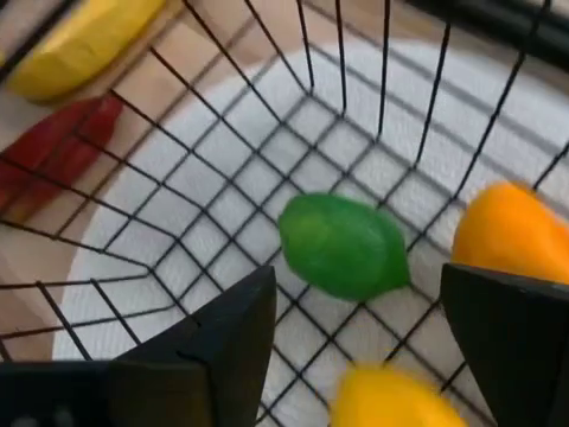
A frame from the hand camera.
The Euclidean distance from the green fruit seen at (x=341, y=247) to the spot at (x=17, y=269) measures 0.250 m.
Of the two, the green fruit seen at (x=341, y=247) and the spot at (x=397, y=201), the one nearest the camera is the green fruit seen at (x=341, y=247).
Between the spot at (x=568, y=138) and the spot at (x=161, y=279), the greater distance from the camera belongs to the spot at (x=161, y=279).
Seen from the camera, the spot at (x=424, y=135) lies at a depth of 0.195 m.
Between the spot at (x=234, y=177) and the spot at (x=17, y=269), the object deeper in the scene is the spot at (x=17, y=269).
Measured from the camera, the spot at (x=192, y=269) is 0.249 m away.
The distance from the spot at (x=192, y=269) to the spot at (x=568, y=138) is 0.232 m.
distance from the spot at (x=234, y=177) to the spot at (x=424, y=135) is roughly 0.123 m
